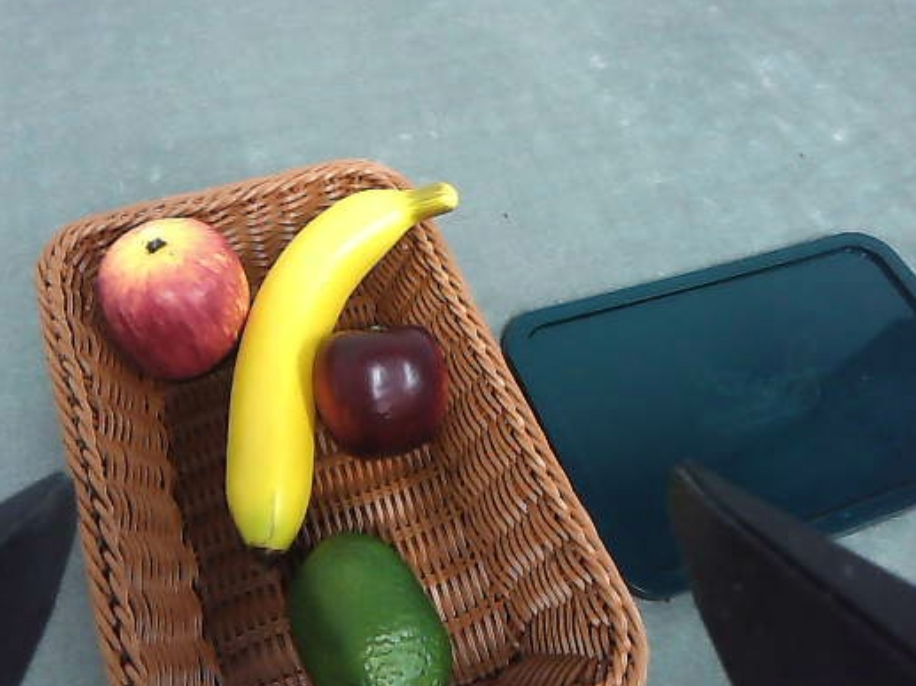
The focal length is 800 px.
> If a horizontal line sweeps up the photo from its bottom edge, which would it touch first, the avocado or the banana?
The avocado.
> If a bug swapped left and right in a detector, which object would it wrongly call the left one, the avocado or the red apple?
The avocado.
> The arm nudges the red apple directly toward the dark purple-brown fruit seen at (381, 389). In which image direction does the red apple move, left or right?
Right.
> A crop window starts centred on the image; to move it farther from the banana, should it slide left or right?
Right.
